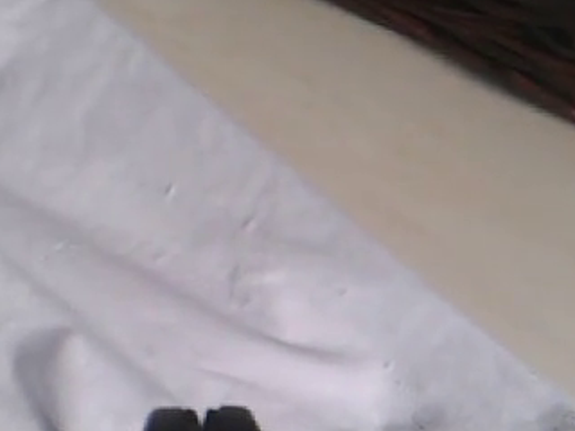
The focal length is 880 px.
(1) How far is the spot at pixel x=175, y=388 from me, looking through this camera?
Options: 18 inches | 13 inches
Solution: 13 inches
(2) how about the spot at pixel x=513, y=196, is it farther than 8 inches from the camera
Options: No | Yes
Solution: Yes
(3) Measure the straight-line distance from the spot at pixel x=362, y=43 to the spot at pixel x=513, y=196.
Options: 2 inches | 4 inches
Solution: 4 inches
(4) I'm wondering how far the spot at pixel x=254, y=388 is from the spot at pixel x=175, y=388.
Options: 2 inches | 1 inch
Solution: 1 inch
(5) Calculate the distance from the spot at pixel x=505, y=171 to the spot at pixel x=426, y=329.
Options: 11 inches | 6 inches | 3 inches
Solution: 3 inches
